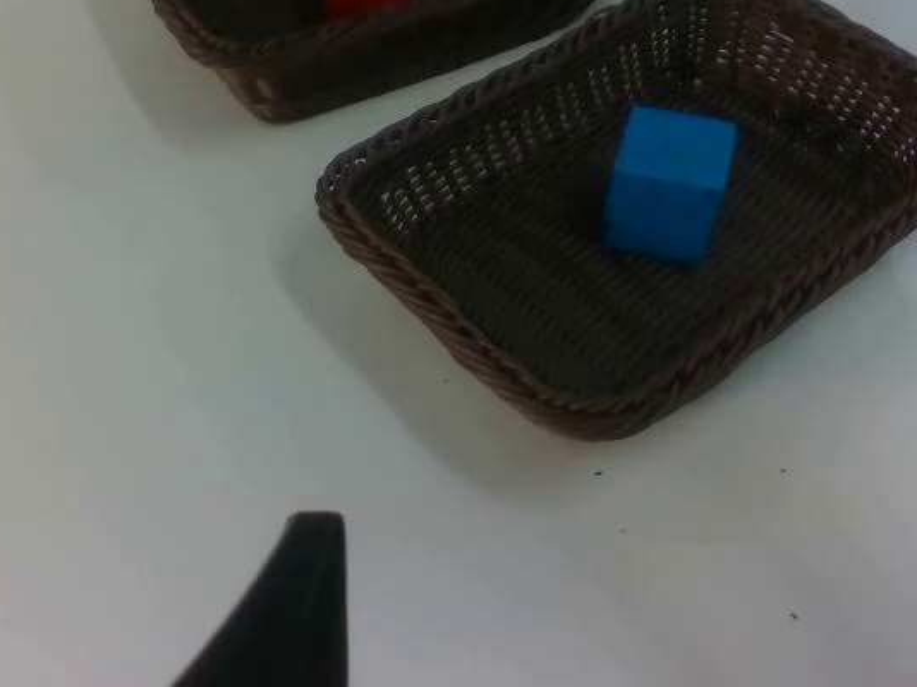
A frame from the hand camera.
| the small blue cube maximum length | 0.069 m. |
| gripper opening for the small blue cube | 0.049 m. |
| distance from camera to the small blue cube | 0.479 m. |
